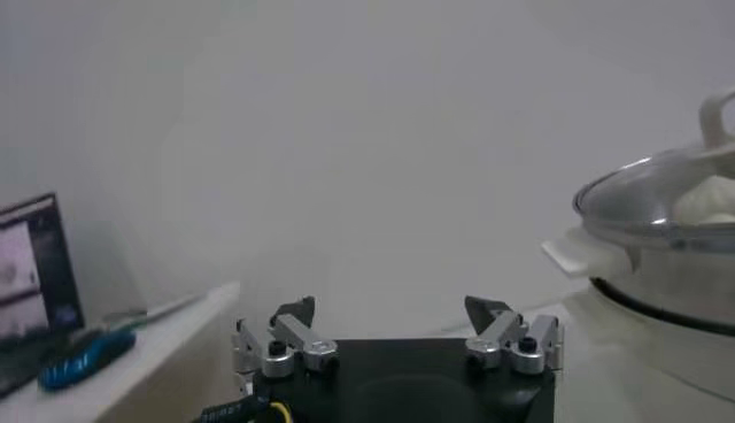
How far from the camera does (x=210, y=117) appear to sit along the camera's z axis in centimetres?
66.0

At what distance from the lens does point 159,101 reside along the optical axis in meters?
0.668

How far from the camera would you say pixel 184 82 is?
25.83 inches

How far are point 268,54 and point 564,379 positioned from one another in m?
0.642

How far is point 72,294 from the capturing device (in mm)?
646

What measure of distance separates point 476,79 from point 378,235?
296mm

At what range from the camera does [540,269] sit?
62.6 cm

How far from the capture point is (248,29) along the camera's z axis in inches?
24.66

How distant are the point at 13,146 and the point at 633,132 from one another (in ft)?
3.607

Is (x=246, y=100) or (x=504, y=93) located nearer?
(x=504, y=93)

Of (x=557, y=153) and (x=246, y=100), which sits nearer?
(x=557, y=153)

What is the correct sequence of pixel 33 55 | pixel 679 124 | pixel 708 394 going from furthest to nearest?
pixel 33 55, pixel 679 124, pixel 708 394

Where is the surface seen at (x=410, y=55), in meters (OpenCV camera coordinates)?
(0.063, -0.253, 0.598)

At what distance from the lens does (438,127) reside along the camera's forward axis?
0.610 metres

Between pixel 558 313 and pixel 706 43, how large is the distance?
1.463 feet

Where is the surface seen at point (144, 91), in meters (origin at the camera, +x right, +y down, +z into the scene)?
(-0.406, -0.221, 0.669)

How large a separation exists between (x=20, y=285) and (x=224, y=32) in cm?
56.5

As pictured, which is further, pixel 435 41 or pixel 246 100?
pixel 246 100

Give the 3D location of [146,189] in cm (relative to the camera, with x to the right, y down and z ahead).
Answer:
(-41.9, -4.8, 69.8)

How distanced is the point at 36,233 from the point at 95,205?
100 millimetres

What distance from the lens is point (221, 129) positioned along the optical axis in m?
0.660

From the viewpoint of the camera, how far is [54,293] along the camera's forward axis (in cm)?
64.6

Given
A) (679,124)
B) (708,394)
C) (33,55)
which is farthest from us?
(33,55)
